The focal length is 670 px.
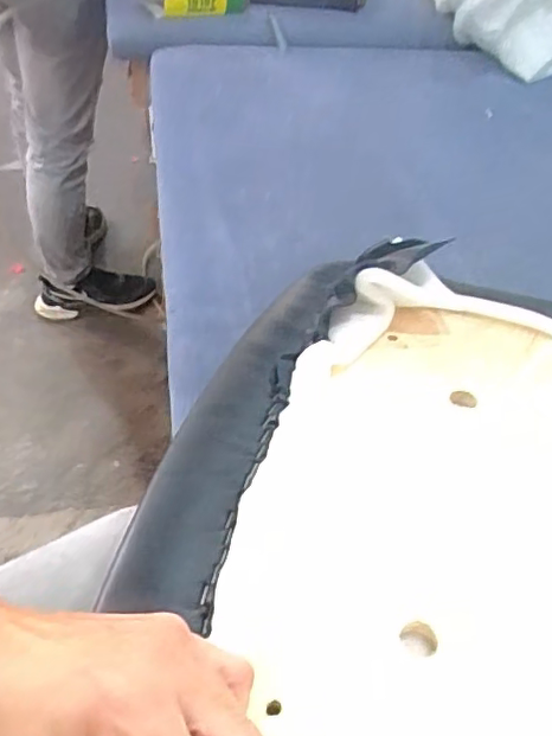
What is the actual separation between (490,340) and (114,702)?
1.167 feet

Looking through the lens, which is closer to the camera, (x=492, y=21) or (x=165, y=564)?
(x=165, y=564)

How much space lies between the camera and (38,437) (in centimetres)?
138.4

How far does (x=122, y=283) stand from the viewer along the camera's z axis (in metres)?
1.82

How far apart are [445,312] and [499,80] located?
61.4 centimetres

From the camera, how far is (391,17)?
3.377 feet

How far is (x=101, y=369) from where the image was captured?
154.3cm

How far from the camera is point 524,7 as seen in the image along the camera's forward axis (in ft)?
3.14

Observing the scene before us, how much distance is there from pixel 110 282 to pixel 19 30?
2.457 feet

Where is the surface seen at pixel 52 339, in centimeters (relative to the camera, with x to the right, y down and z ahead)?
(-53.9, -6.7, 164.3)

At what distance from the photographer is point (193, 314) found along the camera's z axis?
56.7cm

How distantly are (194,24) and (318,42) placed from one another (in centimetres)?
17.8

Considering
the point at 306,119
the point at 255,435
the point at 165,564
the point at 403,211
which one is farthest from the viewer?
the point at 306,119

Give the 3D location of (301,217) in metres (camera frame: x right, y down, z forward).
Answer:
(0.024, -0.142, 0.643)

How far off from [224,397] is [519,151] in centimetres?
58.1

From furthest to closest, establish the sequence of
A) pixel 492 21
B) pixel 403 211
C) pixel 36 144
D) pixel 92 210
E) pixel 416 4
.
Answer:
pixel 92 210, pixel 36 144, pixel 416 4, pixel 492 21, pixel 403 211

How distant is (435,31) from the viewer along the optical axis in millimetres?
1070

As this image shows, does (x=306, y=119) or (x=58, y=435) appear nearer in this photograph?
(x=306, y=119)

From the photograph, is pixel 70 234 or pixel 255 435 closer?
pixel 255 435

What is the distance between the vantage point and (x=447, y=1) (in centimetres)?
104.5

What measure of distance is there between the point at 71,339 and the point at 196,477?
132.0 cm

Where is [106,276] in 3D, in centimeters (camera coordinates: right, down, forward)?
(-45.1, -24.1, 180.9)

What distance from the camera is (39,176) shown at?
1432 mm
